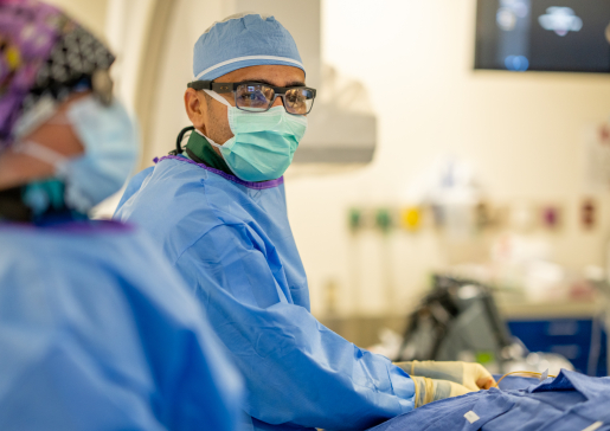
Estimate depth: the blue surgical cap seen at column 243, row 46. No need to be exact.
=> I'd estimate 1.2 metres.
Give the 3D distance separating the white face mask seen at column 97, row 155 and the blue surgical cap seen at column 243, row 46. No need to be exact.
=> Looks like 0.4 metres.
I'm trying to tell which is farther from the camera, the teal face mask seen at column 259, row 141 or the spot at pixel column 115, row 118.
=> The teal face mask seen at column 259, row 141 is deeper.
Compute the depth of the white face mask seen at column 97, row 155 in camera coordinates. No need to be exact.
=> 0.8 metres.
the depth at the eyeglasses seen at column 262, row 95? No need to be exact.
=> It's roughly 1.2 metres from the lens.
The spot at pixel column 222, row 161 closer than 3 metres to the lens? Answer yes or no.
=> Yes.
